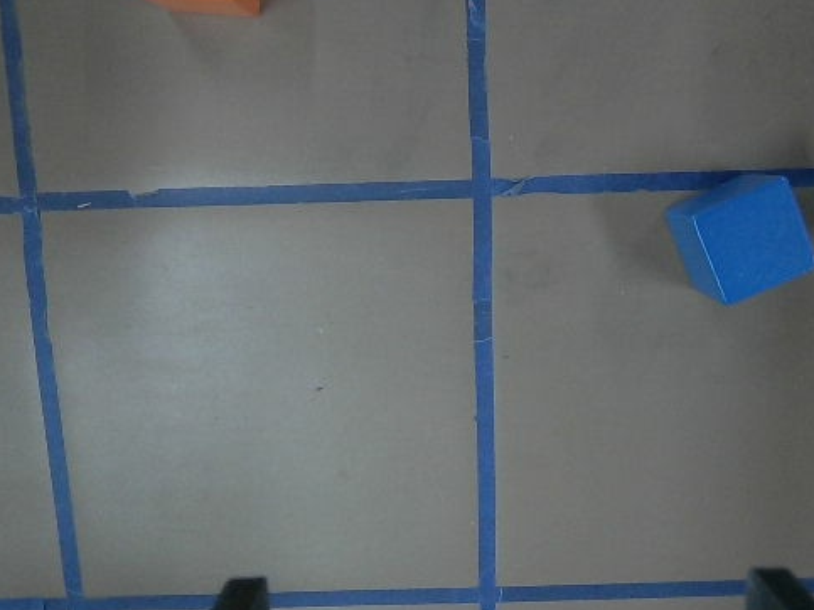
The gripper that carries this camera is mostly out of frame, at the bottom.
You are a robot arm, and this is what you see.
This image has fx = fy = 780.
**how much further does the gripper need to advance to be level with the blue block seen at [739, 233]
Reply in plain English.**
The forward offset of the blue block seen at [739, 233] from the gripper's fingertips along the gripper's pointing direction is 22.5 centimetres.

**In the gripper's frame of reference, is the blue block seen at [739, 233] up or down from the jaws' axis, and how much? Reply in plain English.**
The TCP, moving up or down in gripper coordinates to center on the blue block seen at [739, 233], needs to go 6.9 centimetres up.

